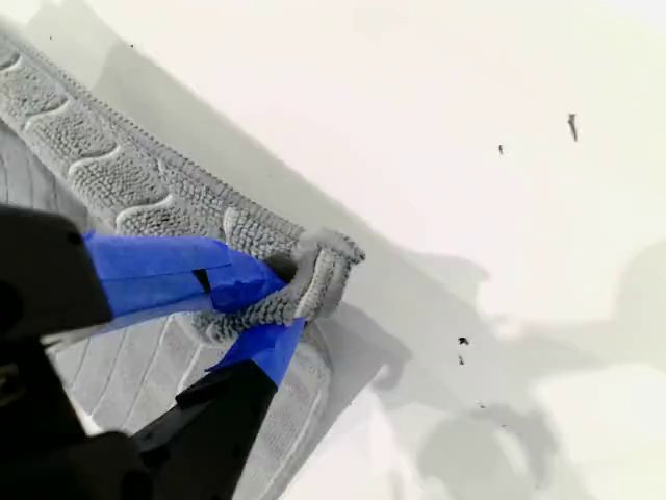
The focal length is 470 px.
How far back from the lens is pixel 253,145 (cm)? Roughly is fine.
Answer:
22
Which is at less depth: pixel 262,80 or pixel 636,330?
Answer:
pixel 636,330
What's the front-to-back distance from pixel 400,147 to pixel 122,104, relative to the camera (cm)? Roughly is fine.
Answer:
7
